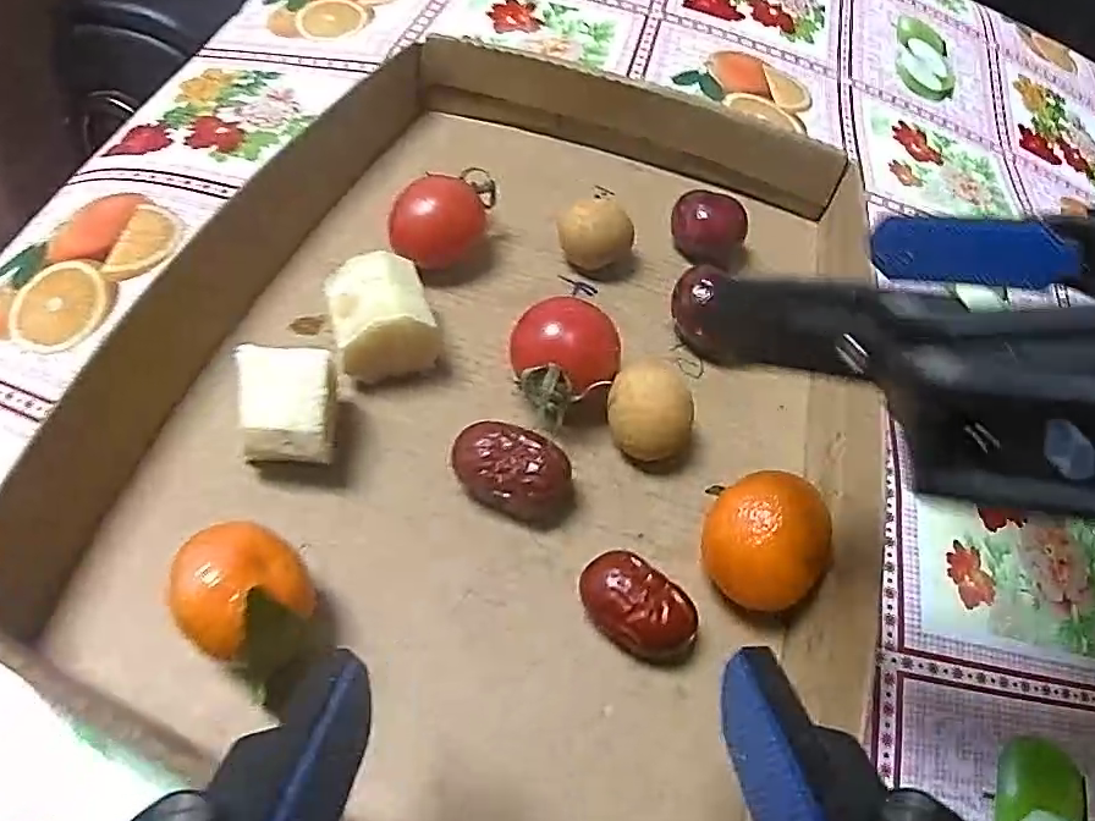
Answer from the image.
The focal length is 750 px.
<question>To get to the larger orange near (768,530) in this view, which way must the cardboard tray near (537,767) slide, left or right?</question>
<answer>right</answer>
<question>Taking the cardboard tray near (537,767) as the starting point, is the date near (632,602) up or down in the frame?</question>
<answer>up</answer>
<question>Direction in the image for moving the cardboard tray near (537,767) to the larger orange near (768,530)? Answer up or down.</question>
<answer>up</answer>
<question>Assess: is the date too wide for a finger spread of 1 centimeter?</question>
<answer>yep</answer>
